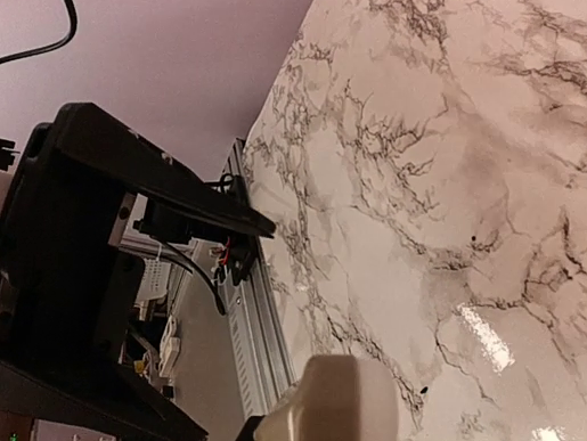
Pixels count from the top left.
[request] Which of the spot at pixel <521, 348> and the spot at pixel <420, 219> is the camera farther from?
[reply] The spot at pixel <420, 219>.
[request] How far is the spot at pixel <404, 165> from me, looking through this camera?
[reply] 270 millimetres.
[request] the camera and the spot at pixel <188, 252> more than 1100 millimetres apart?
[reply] No.
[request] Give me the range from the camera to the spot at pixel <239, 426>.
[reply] 423 millimetres.
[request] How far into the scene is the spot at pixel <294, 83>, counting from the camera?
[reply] 514 millimetres.
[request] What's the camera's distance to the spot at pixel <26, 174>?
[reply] 120 millimetres.
